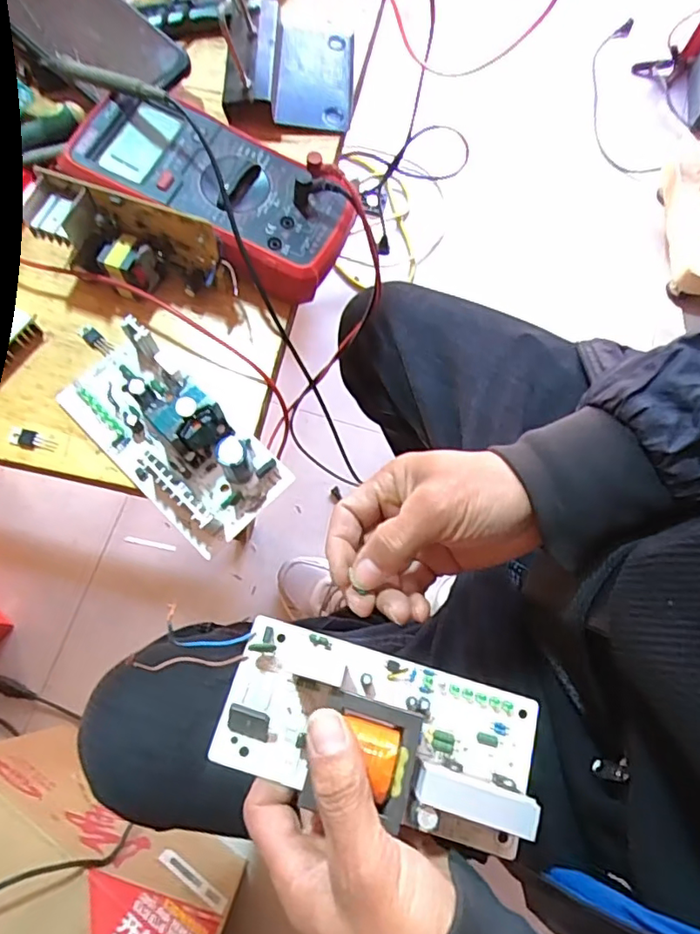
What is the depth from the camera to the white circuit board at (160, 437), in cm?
33.1
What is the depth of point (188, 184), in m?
0.349
